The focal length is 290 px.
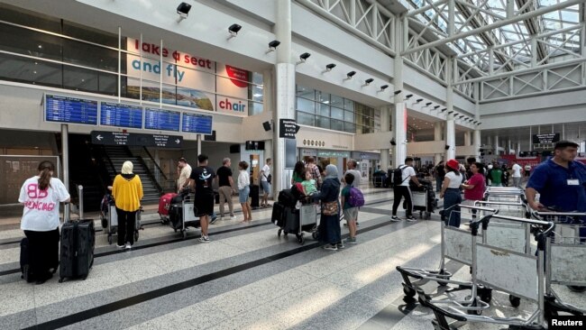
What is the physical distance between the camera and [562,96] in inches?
992

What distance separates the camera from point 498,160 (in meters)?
30.7

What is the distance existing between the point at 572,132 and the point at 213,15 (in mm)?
39165

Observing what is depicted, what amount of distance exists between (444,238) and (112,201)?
5629 mm

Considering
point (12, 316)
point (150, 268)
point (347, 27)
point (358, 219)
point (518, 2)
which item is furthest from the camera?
point (518, 2)

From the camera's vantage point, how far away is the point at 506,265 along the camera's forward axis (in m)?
2.36

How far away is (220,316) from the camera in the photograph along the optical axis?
274 cm

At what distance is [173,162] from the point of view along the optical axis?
16.7m

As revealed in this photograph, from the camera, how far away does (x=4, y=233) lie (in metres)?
6.08

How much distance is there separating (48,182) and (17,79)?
28.7ft

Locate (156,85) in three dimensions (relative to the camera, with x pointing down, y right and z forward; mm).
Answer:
(-3324, -5690, 12062)

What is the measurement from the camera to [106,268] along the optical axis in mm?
4070

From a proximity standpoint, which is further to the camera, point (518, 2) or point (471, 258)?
point (518, 2)

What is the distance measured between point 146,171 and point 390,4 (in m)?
15.6

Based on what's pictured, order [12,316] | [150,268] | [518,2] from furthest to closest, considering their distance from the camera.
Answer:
[518,2], [150,268], [12,316]

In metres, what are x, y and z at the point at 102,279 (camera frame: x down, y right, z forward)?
(1.45, -2.41, 3.66)

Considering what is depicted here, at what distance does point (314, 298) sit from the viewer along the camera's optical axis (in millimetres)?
3107

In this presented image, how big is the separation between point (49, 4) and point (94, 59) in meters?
4.70

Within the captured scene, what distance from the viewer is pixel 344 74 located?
14125mm

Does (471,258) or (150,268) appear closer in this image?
(471,258)

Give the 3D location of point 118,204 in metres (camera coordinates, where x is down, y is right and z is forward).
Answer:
(0.64, -2.86, 4.75)

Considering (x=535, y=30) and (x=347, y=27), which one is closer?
(x=347, y=27)

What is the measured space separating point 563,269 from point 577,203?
1.17m
